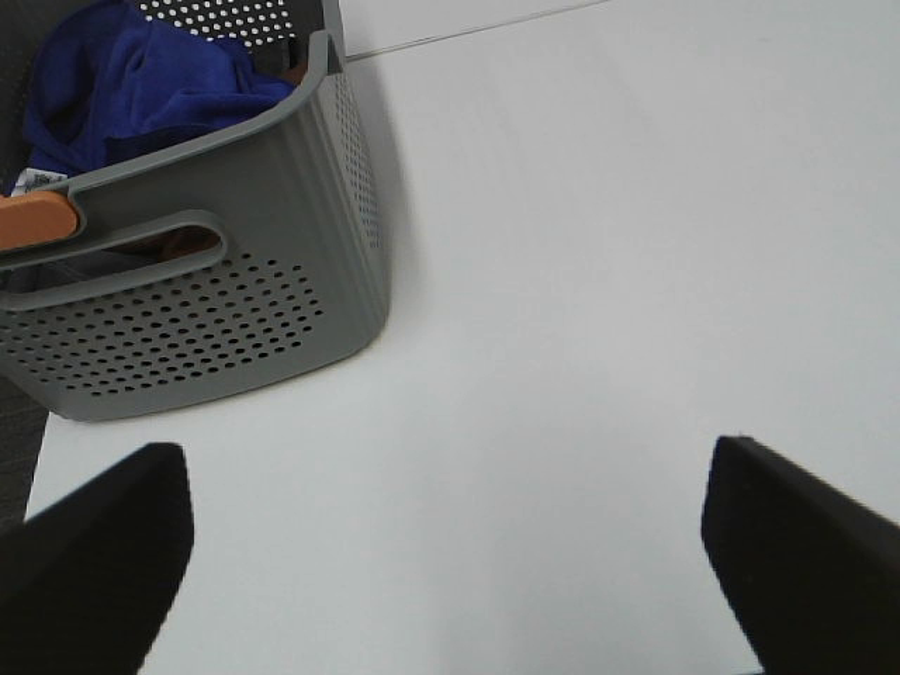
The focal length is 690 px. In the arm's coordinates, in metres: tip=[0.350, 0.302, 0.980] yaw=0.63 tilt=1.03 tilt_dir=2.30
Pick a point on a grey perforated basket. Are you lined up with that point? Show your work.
Grey perforated basket: pixel (213, 301)
Going straight down, the gripper lands: below the picture
Offset right in the picture ≈ -0.149 m
Offset up in the picture ≈ 0.182 m
Picture right, in the arm's axes = (cos(yaw), sin(yaw)) = (cos(0.63), sin(0.63)) = (0.808, 0.589)
Picture up, in the arm's axes = (-sin(yaw), cos(yaw)) = (-0.589, 0.808)
Move = offset right × picture right + offset up × picture up = -0.149 × (0.808, 0.589) + 0.182 × (-0.589, 0.808) = (-0.228, 0.059) m
Target = tip + move = (0.350, 0.302) + (-0.228, 0.059) = (0.122, 0.361) m
Distance to move = √((-0.228)² + 0.059²) = 0.236 m
Lined up (within 0.02 m)? 0.236 ≥ 0.02, so no
